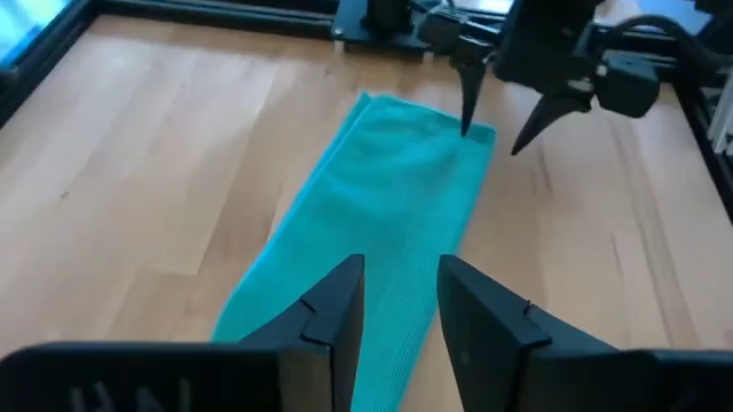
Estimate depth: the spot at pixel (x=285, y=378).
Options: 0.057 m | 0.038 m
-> 0.038 m
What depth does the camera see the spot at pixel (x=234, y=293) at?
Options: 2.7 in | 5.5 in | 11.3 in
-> 11.3 in
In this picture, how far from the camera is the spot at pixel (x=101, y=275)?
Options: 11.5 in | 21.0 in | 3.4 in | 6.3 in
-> 11.5 in
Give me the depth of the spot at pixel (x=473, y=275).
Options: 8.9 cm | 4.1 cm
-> 8.9 cm
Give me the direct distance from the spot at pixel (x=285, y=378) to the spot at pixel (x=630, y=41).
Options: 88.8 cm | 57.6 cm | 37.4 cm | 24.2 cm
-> 57.6 cm
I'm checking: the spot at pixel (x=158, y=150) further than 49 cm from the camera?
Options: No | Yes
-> No
